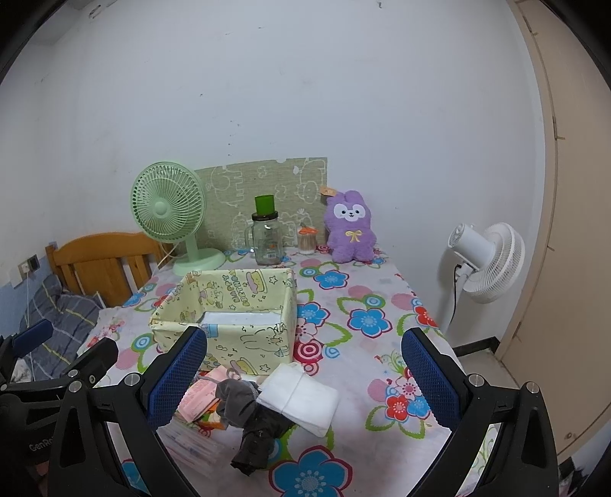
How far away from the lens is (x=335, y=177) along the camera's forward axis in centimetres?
69.0

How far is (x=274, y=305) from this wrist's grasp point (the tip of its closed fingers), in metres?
0.296

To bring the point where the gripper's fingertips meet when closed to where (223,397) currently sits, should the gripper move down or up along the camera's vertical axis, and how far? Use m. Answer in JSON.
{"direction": "down", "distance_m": 0.116}

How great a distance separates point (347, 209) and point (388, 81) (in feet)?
1.513

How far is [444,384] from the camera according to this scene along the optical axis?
0.065 metres

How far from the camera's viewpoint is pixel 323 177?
2.264 feet

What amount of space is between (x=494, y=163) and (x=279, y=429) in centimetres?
106.8

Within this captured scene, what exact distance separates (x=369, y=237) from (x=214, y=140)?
0.559 metres

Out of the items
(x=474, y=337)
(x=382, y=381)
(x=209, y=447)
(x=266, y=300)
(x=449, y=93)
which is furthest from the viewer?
(x=474, y=337)

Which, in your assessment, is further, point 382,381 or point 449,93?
point 449,93

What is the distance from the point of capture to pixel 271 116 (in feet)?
1.998

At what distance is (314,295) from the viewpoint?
49.7 cm

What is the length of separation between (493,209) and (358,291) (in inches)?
29.73

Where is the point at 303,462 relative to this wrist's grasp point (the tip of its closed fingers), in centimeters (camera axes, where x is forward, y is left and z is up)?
(5.5, 0.2, -17.8)

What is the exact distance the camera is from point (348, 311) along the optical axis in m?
0.437

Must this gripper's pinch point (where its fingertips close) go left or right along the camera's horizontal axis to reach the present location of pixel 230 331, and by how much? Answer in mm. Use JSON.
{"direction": "left", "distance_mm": 89}

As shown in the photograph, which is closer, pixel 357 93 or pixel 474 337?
pixel 357 93

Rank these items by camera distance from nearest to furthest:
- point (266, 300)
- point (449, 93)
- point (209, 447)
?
point (209, 447), point (266, 300), point (449, 93)

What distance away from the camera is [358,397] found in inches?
10.34

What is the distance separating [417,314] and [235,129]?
0.697 meters

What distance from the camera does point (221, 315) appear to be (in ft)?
1.382

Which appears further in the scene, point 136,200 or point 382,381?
point 136,200

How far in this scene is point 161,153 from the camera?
2.074ft

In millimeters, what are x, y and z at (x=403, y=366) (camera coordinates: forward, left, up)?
(299, -147, -154)

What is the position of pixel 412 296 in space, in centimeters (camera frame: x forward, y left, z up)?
(46.4, -23.4, -7.3)

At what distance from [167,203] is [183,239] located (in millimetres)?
113

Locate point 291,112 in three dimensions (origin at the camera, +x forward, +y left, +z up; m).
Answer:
(0.605, 0.038, 0.449)
